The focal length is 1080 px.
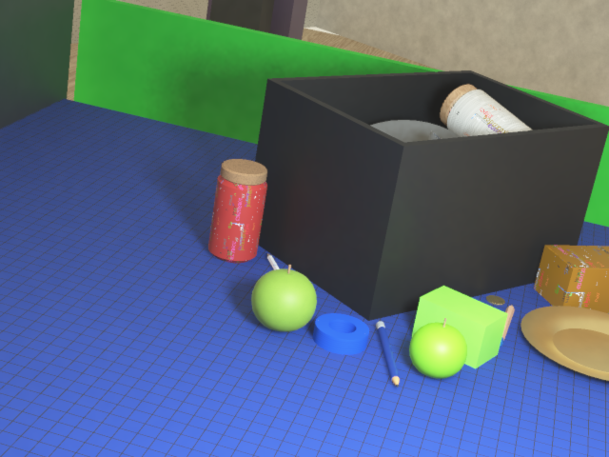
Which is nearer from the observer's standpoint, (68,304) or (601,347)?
(68,304)

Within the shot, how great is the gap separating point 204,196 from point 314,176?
29.1 centimetres

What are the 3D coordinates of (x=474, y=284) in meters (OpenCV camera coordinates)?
(0.218, 0.071, 1.392)

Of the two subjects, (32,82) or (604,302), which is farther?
(32,82)

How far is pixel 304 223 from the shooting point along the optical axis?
136.2 centimetres

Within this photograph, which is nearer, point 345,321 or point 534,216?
point 345,321

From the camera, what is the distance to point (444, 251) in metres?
1.33

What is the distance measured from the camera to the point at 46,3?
5.769 feet

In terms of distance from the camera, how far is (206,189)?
1.61 m

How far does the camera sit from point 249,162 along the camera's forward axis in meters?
1.38

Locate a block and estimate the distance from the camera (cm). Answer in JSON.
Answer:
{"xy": [465, 320], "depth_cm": 121.5}

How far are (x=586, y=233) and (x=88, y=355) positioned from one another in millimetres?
889

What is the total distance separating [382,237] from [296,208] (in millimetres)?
160

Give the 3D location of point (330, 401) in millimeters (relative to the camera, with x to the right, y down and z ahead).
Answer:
(27, 176, 1106)

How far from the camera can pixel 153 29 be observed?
1.92 meters

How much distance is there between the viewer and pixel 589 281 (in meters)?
1.39

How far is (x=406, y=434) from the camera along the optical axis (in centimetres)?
107.0

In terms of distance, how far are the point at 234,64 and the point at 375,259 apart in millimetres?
740
